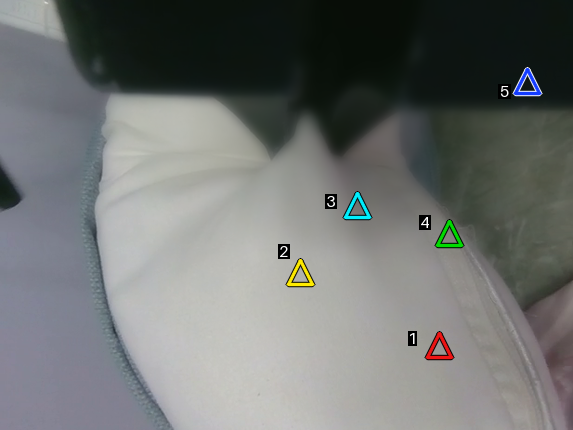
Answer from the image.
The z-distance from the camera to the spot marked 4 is 119 mm.
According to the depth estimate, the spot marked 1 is 110 mm from the camera.
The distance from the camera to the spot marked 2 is 113 mm.
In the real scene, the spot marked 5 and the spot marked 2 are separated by 88 mm, point to point.
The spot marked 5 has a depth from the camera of 33 mm.
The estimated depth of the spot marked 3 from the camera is 116 mm.
